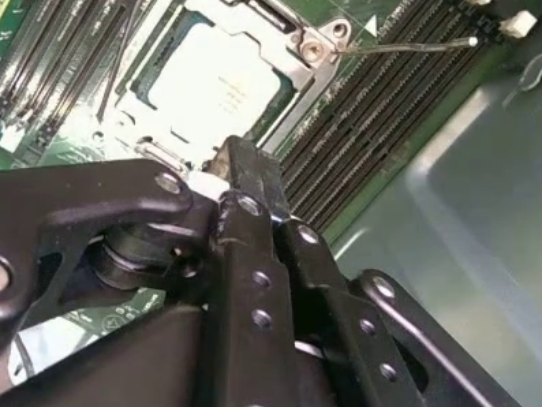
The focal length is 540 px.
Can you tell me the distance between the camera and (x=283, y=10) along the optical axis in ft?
0.701

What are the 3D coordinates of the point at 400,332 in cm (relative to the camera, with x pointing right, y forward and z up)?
(2.6, 11.2, -2.6)

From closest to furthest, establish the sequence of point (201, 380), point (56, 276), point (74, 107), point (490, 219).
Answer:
1. point (201, 380)
2. point (56, 276)
3. point (490, 219)
4. point (74, 107)

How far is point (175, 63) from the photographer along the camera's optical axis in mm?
213

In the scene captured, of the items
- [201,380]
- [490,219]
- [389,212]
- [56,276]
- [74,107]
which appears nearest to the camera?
[201,380]

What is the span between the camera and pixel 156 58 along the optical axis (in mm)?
216

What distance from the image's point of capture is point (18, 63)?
0.208m

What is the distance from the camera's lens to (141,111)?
222 millimetres

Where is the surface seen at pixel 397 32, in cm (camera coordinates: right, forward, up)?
(5.1, 22.4, 6.9)

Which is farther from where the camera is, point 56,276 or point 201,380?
point 56,276

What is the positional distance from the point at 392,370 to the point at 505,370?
0.086 meters

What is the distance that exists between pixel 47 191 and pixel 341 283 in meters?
0.064

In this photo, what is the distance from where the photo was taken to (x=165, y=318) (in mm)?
82

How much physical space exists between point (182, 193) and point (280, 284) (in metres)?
0.031

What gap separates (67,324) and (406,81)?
0.215 metres

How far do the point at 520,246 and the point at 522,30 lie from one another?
8.5cm

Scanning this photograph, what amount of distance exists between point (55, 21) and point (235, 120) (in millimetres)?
83

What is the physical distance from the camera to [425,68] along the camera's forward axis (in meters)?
0.232

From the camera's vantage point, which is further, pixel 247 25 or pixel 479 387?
pixel 247 25

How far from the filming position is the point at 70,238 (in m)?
0.089

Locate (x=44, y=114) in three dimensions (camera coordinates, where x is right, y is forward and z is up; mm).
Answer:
(-96, 220, 38)

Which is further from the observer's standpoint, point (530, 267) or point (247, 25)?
point (247, 25)

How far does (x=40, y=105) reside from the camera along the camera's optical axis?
0.714 feet
